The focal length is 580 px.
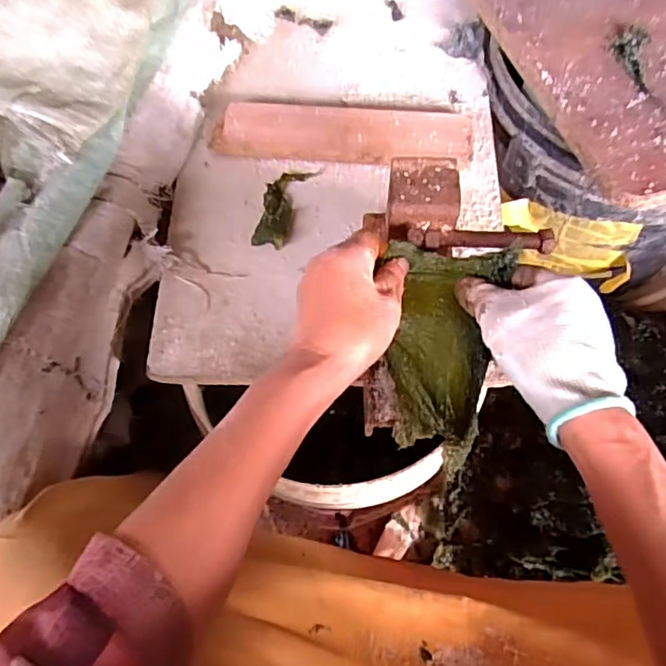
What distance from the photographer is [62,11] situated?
1.785ft

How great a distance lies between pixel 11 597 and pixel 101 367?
0.249m

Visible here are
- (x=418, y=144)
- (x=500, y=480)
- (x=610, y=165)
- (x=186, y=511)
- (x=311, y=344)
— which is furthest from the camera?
(x=500, y=480)

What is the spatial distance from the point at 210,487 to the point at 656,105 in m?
0.539

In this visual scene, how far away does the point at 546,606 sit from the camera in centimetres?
50.6

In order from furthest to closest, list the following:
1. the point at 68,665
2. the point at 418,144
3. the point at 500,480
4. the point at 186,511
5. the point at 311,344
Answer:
the point at 500,480
the point at 418,144
the point at 311,344
the point at 186,511
the point at 68,665

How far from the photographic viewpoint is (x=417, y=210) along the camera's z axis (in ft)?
1.397

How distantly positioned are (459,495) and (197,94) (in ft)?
1.937

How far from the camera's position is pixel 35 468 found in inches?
16.99

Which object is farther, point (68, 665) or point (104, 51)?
point (104, 51)

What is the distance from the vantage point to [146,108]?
1.932ft

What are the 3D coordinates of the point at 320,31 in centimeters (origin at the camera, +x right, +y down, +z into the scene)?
(-1.5, -36.1, 69.3)

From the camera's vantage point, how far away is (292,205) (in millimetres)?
590

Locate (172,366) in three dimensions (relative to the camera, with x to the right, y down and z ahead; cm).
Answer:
(-14.6, 3.0, 52.6)

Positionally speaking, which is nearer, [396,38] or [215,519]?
[215,519]

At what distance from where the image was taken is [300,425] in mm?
341

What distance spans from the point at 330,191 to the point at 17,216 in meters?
0.290

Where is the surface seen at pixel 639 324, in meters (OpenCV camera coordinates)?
(0.383, -0.011, 0.722)

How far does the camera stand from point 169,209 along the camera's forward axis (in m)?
0.598

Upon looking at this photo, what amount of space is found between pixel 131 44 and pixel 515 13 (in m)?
0.400

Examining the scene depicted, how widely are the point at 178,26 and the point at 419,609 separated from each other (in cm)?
61.7

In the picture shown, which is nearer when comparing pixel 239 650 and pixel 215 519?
pixel 215 519

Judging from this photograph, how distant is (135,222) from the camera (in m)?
0.539
